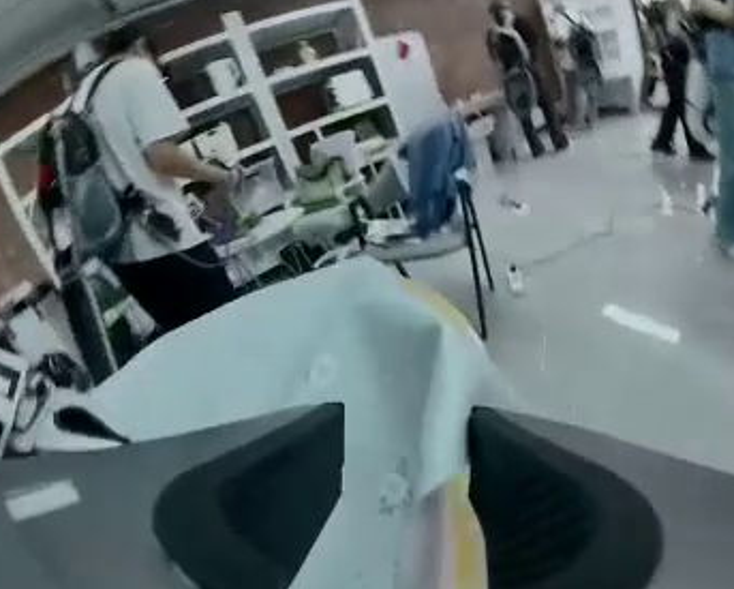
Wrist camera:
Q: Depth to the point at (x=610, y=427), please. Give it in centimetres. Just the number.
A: 76.4
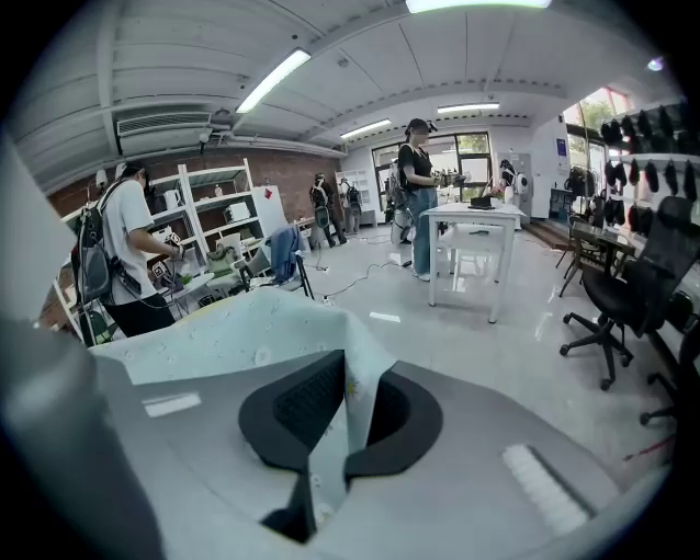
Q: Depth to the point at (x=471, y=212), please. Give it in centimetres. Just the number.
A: 80.4
